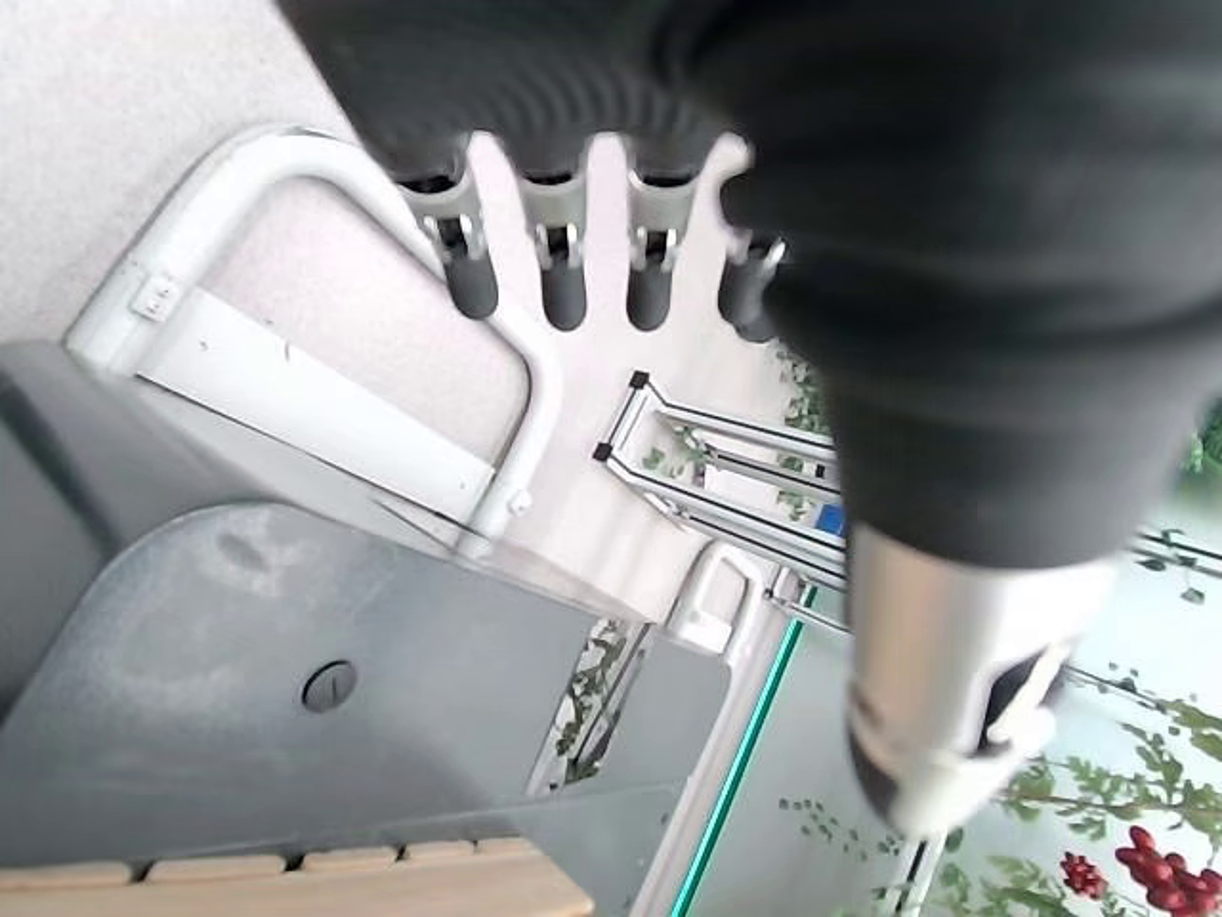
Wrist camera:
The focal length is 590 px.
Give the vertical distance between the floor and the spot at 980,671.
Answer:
64.7 centimeters.
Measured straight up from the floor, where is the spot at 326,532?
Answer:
42.4 centimeters.
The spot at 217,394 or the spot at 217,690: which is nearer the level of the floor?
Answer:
The spot at 217,394.
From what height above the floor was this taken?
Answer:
64.5 centimeters.
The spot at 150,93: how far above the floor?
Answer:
0.0 centimeters.
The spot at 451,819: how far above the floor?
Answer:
42.2 centimeters.
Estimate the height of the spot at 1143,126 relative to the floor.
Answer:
64.6 centimeters.
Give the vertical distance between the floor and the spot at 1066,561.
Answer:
65.1 centimeters.
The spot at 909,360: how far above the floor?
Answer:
63.4 centimeters.
